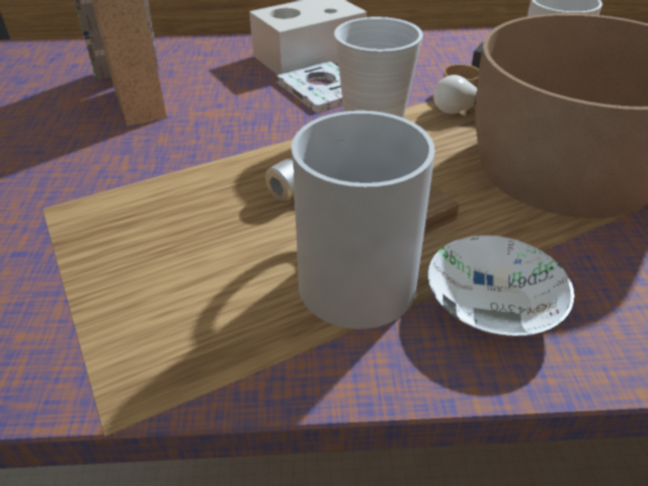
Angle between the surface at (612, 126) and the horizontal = 89 deg
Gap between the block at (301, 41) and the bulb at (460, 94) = 14 cm
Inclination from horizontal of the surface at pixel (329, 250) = 90 deg
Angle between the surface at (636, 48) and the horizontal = 88 deg
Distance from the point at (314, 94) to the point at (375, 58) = 14 cm
